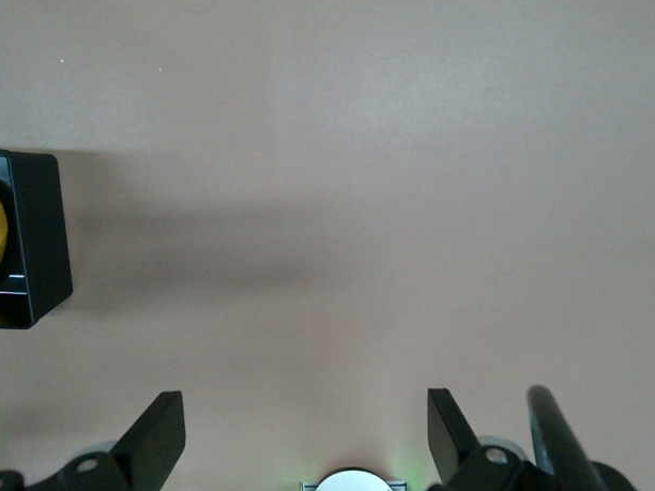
* **viewer distance to the spot at pixel <188, 365> (mm):** 684
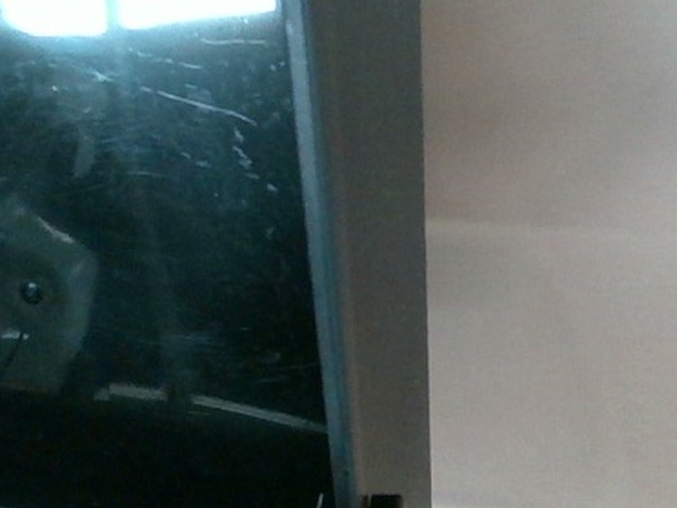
* **viewer distance to the spot at pixel <319, 416> (mm):** 258
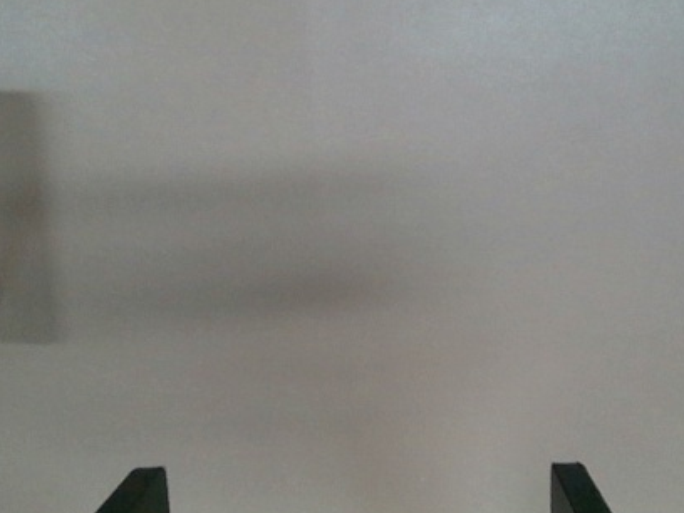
* **viewer distance to the spot at pixel <575, 103> (mm):** 566
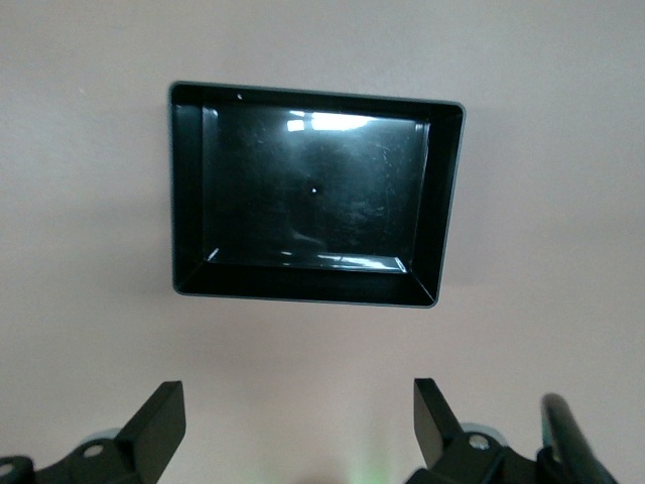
* **viewer distance to the spot at pixel <447, 435> (mm):** 112
